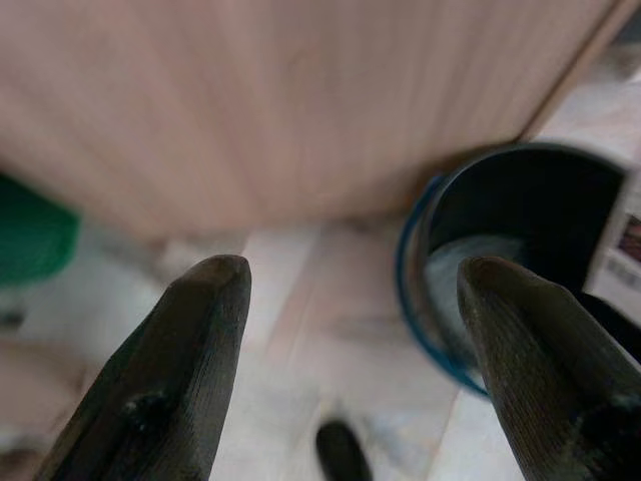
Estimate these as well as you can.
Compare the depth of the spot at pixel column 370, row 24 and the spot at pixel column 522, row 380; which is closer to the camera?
The spot at pixel column 522, row 380 is the nearer one.
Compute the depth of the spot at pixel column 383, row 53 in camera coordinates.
It's roughly 33.6 cm from the lens.
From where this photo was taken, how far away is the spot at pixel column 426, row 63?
About 35.4 cm from the camera.
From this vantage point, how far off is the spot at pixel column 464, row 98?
Its depth is about 40.7 cm.
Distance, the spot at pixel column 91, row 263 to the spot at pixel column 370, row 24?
roughly 75.8 cm
